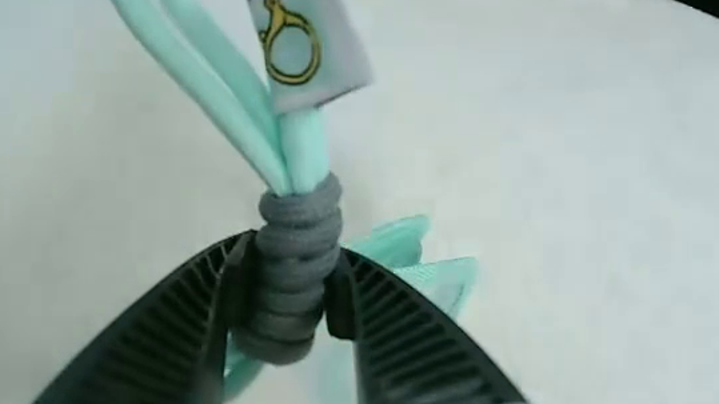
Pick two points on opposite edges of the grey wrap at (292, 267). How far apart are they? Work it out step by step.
Actual size ≈ 3.7 cm
Edge pixels: (275, 364), (306, 195)
Apparent size = √((306 - 275)² + (364 - 195)²) = 172 px
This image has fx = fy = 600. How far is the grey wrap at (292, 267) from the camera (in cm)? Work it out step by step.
Distance from the camera = focal length × actual size / apparent size = 600 × 3.7 / 172 = 12.9 cm
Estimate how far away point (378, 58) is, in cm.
35.8
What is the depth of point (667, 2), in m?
0.374
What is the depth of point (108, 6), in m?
0.367
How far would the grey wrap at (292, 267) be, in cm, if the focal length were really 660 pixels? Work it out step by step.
Distance from the camera = focal length × actual size / apparent size = 660 × 3.7 / 172 = 14.2 cm
